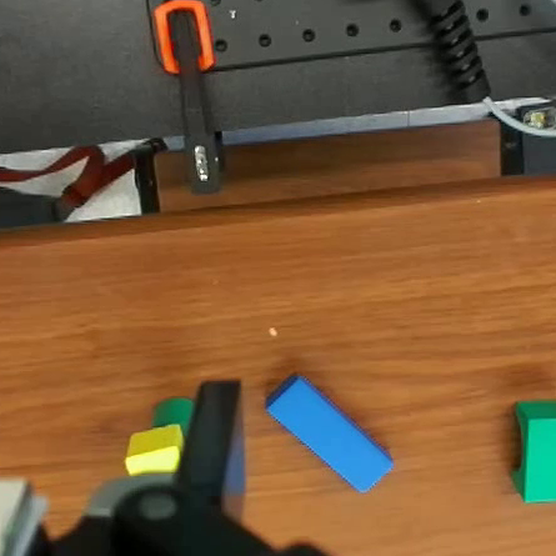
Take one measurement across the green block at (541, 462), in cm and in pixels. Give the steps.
Real size ≈ 6.8 cm
Opposite edges: (540, 502), (544, 402)
Size in pixels = √((544 − 540)² + (502 − 402)²) = 100 px
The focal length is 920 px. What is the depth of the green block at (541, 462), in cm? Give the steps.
Distance from the camera = focal length × real size / size in pixels = 920 × 6.8 / 100 = 62.6 cm
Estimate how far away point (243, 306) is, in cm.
58.4
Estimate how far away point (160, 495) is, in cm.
11.4
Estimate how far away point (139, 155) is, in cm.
125.4
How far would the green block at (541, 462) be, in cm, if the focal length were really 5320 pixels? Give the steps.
Distance from the camera = focal length × real size / size in pixels = 5320 × 6.8 / 100 = 361.8 cm
